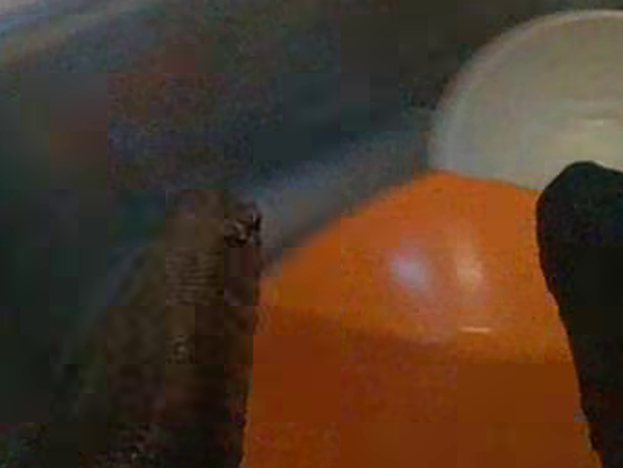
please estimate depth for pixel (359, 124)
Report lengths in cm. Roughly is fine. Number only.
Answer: 50
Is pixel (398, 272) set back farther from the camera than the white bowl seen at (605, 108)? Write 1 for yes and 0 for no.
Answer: 0
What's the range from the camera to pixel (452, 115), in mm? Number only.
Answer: 431
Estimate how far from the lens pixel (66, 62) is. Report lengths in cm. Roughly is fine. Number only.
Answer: 39
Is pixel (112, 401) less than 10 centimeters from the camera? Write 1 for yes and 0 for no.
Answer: 1
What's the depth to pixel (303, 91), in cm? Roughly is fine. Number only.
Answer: 47
